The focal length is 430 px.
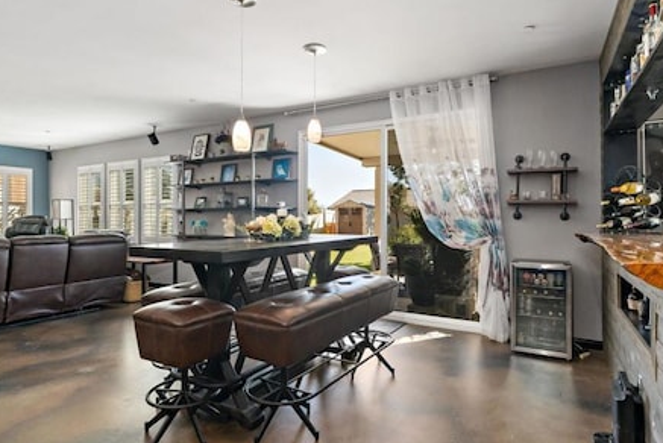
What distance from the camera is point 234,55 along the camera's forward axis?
381 centimetres

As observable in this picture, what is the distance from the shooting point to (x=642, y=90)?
2.59m

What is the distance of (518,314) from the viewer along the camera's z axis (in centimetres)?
391

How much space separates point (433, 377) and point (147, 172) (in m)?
6.33

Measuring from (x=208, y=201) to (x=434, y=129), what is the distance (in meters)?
3.88

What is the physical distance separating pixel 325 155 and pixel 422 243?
1.78 metres

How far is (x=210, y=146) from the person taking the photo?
21.9 feet

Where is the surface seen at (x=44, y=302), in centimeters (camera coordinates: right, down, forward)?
(-325, 91, 484)

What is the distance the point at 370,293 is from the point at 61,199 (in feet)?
27.0

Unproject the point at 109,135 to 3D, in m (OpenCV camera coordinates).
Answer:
(-4.01, -1.56, 7.64)

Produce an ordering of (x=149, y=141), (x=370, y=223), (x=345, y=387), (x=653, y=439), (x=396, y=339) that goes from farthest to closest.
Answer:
(x=149, y=141)
(x=370, y=223)
(x=396, y=339)
(x=345, y=387)
(x=653, y=439)

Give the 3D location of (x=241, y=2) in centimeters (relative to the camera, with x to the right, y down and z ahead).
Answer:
(-60, -147, 280)

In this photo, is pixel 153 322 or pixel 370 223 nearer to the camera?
pixel 153 322

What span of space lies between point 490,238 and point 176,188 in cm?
505

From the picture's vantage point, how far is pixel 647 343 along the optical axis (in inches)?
84.4

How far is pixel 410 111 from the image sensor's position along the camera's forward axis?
469 cm

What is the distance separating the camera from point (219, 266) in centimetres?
269

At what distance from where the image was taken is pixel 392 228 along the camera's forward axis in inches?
199

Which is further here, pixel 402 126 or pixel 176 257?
pixel 402 126

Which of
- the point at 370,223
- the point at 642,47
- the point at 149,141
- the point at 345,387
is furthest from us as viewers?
the point at 149,141

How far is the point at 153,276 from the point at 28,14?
4.93 m

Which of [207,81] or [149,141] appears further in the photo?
[149,141]

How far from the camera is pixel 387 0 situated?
282 centimetres
